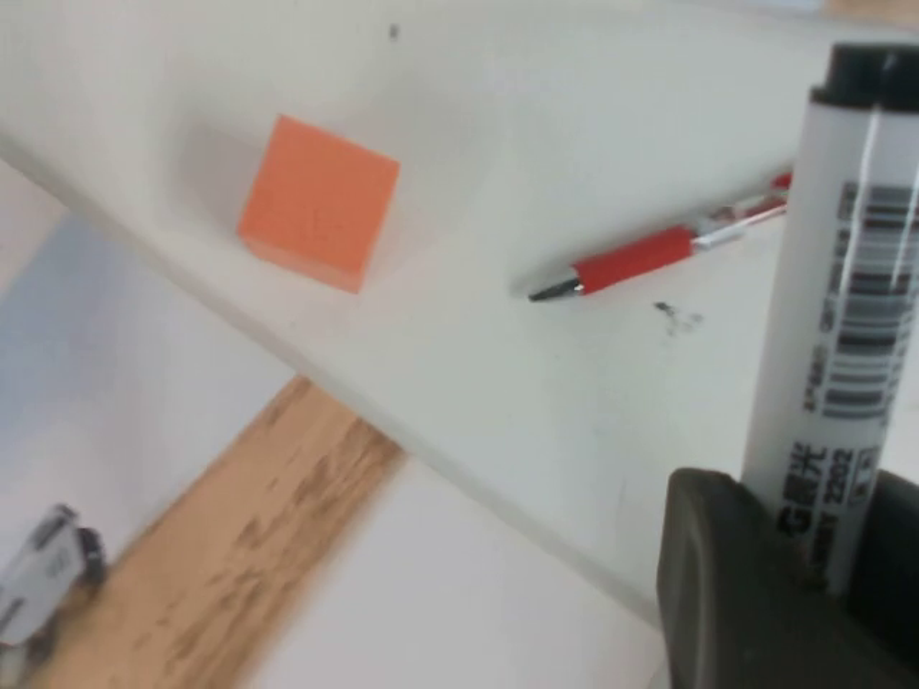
Please compute the straight-line distance between the orange cube seen at (x=318, y=200) and the slim red pen seen at (x=655, y=257). A rough figure will do. -> approx 4 in
Distance between the booklet seen at (x=141, y=376) and the white table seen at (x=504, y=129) please
A rough figure will do. -> Around 5 in, point to point.
Check whether the orange cube measures more than 3 in from side to side. Write 1 for yes and 0 for no. -> 0
